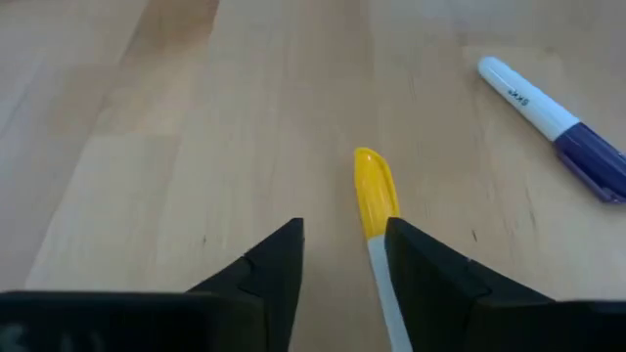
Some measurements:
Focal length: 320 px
Q1. Trading the positions of the purple-capped marker @ [558, 127] and the yellow cap @ [375, 191], which of them, the yellow cap @ [375, 191] or the purple-capped marker @ [558, 127], moves to the left?
A) the yellow cap
B) the purple-capped marker
A1. B) the purple-capped marker

Q2. Tallying items from right to left across the image, does the purple-capped marker @ [558, 127] get tallied before the yellow cap @ [375, 191]?
A) yes
B) no
A2. A) yes

